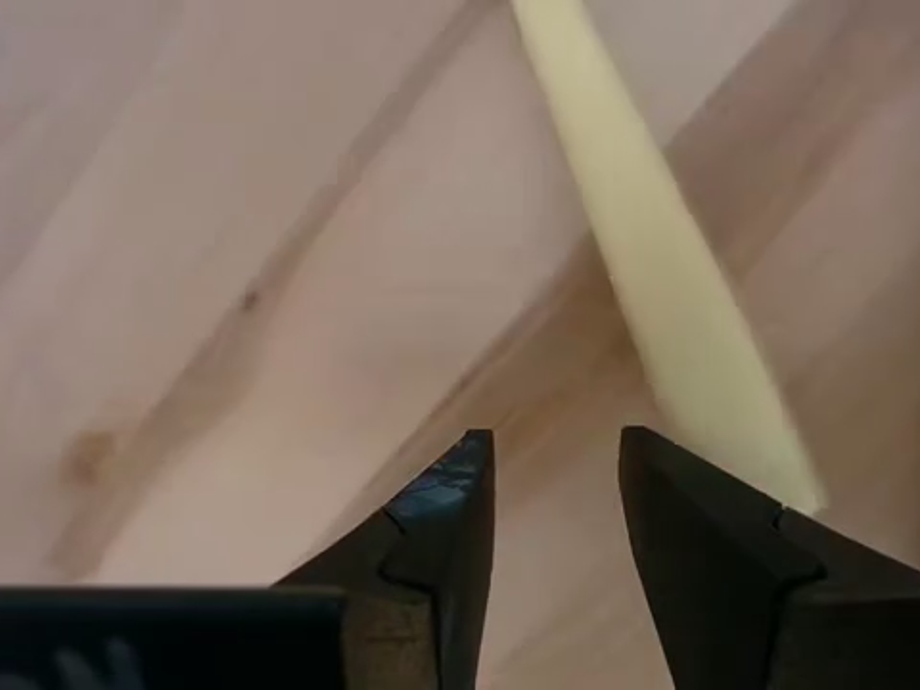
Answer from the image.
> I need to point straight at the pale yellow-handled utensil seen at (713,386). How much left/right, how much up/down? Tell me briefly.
Approximately 2.9 cm to the right and 1.2 cm up.
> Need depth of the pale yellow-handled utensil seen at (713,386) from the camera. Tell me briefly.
The pale yellow-handled utensil seen at (713,386) sits about 11.1 cm away.
